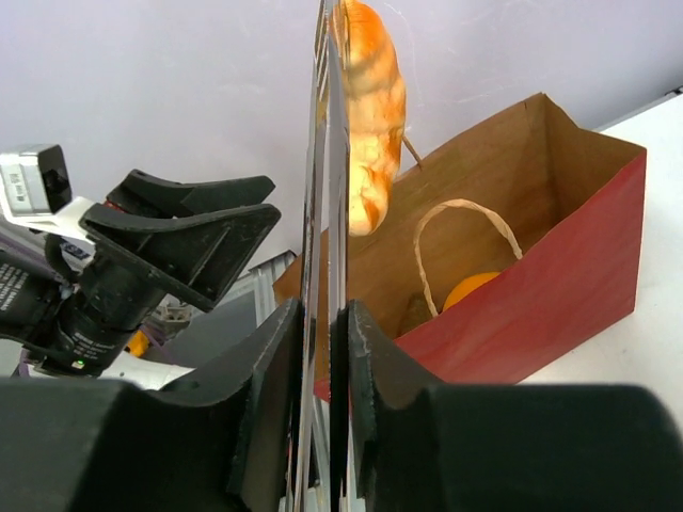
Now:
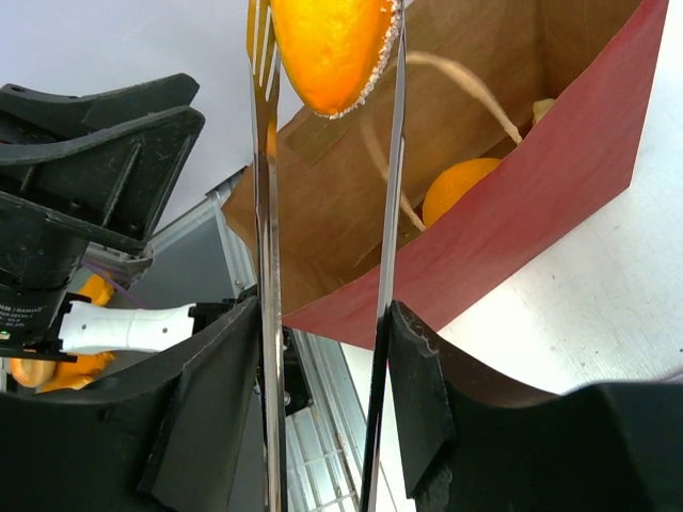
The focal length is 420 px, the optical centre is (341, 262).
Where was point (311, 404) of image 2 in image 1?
[317, 485]
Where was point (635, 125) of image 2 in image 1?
[630, 259]
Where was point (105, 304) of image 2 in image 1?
[140, 356]
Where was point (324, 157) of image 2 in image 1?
[362, 253]
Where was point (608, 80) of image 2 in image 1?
[598, 221]
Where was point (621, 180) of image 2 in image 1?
[623, 307]
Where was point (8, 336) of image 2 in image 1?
[81, 366]
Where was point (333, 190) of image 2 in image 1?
[365, 281]
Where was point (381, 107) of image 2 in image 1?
[414, 219]
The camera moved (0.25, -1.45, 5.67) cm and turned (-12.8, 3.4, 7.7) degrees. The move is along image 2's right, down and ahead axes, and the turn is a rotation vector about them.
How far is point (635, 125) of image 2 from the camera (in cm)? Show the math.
In image 1: (630, 259)
Lens distortion: small
With the camera's turn undone = (630, 259) rotated by (12.8, -3.4, -7.7) degrees = (595, 128)
Disparity in x = 595 - 635 = -40 px
Pixels from centre = 595 - 341 = 254 px
Depth = (focal length × move right - pixels from centre × move ahead) / disparity = (420 × 0.25 - 254 × 5.67) / (-40) = (105 - 1440.18) / (-40) = -1335.18 / (-40) = 33.4 cm
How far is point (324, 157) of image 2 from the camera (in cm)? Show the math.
In image 1: (362, 253)
Lens distortion: small
With the camera's turn undone = (362, 253) rotated by (12.8, -3.4, -7.7) degrees = (329, 156)
Disparity in x = 329 - 324 = 5 px, too small to triangulate
Depth by eye ≈ 37.3 cm
